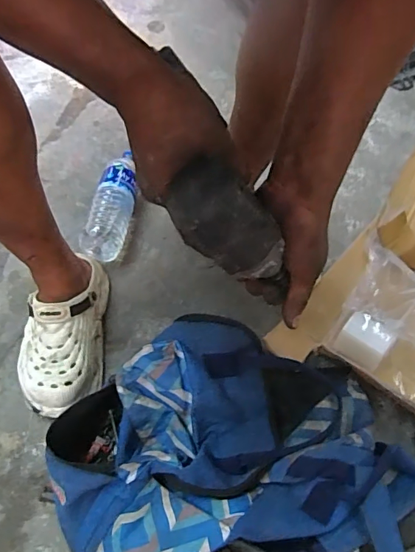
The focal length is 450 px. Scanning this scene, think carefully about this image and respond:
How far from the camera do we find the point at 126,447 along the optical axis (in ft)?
2.00

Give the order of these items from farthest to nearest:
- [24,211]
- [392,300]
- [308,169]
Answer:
[392,300] > [24,211] > [308,169]

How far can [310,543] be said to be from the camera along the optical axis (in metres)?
0.53

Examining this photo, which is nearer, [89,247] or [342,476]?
[342,476]

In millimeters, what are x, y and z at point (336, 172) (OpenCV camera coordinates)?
(117, -90, 429)

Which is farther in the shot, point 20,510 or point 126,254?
point 126,254

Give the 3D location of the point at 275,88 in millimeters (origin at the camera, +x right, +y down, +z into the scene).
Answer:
(84, -224, 597)

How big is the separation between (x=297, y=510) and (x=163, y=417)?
0.22m

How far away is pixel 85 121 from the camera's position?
1.10 m

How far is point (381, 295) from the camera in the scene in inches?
30.00

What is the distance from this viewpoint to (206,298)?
83.4cm

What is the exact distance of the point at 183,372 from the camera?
629mm

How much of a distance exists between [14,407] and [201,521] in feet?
1.26

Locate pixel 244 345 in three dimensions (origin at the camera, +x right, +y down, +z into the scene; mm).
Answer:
(56, 108, 677)

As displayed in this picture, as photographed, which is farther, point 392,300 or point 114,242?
point 114,242

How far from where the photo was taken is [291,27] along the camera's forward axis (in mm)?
567

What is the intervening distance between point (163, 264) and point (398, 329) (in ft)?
1.44

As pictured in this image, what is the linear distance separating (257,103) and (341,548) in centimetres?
56.8

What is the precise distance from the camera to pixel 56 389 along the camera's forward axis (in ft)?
2.20

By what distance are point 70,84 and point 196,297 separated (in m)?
0.65

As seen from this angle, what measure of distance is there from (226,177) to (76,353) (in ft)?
1.47

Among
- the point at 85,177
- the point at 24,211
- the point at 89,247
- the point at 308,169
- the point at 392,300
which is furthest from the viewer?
the point at 85,177

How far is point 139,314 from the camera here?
81.6cm
